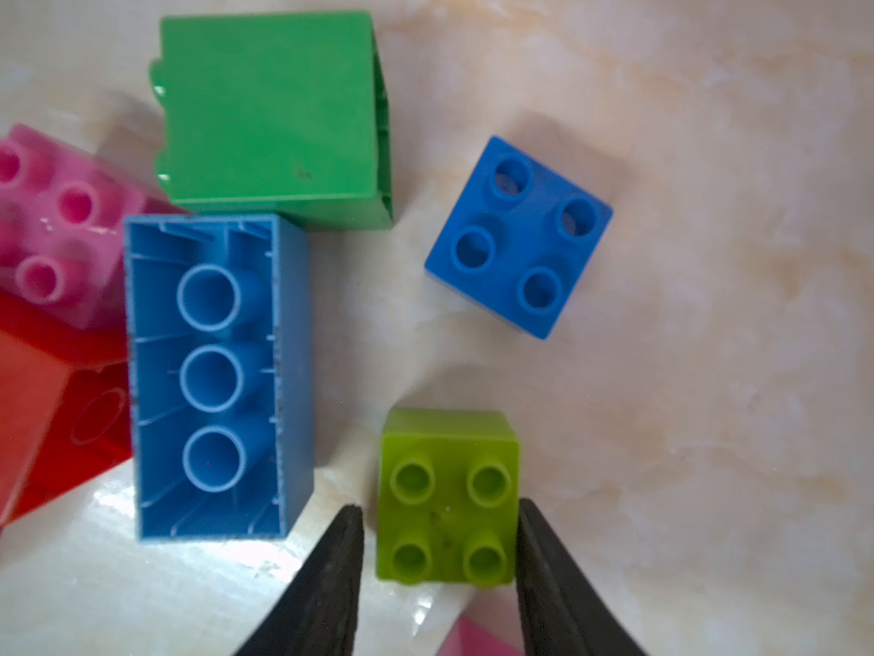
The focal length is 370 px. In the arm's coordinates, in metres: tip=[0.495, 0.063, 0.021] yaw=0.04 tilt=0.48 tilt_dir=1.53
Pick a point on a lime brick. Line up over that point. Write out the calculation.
Lime brick: at (448, 493)
Where the gripper would land: (439, 524)
Offset right in the picture ≈ 0.001 m
Offset up in the picture ≈ 0.013 m
Picture right, in the arm's axes = (cos(yaw), sin(yaw)) = (cos(0.04), sin(0.04)) = (0.999, 0.040)
Picture up, in the arm's axes = (-sin(yaw), cos(yaw)) = (-0.040, 0.999)
Move = offset right × picture right + offset up × picture up = 0.001 × (0.999, 0.040) + 0.013 × (-0.040, 0.999) = (0.000, 0.013) m
Target = tip + move = (0.495, 0.063) + (0.000, 0.013) = (0.495, 0.076) m
Length of the move = √(0.000² + 0.013²) = 0.013 m
Lined up before the move (within 0.02 m)? 0.013 < 0.02, so yes
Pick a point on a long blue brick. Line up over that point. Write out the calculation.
Long blue brick: at (217, 375)
Where the gripper would land: (439, 524)
Offset right in the picture ≈ -0.050 m
Offset up in the picture ≈ 0.038 m
Picture right, in the arm's axes = (cos(yaw), sin(yaw)) = (cos(0.04), sin(0.04)) = (0.999, 0.040)
Picture up, in the arm's axes = (-sin(yaw), cos(yaw)) = (-0.040, 0.999)
Move = offset right × picture right + offset up × picture up = -0.050 × (0.999, 0.040) + 0.038 × (-0.040, 0.999) = (-0.051, 0.036) m
Target = tip + move = (0.495, 0.063) + (-0.051, 0.036) = (0.444, 0.099) m
Length of the move = √((-0.051)² + 0.036²) = 0.062 m
Lined up before the move (within 0.02 m)? 0.062 ≥ 0.02, so no
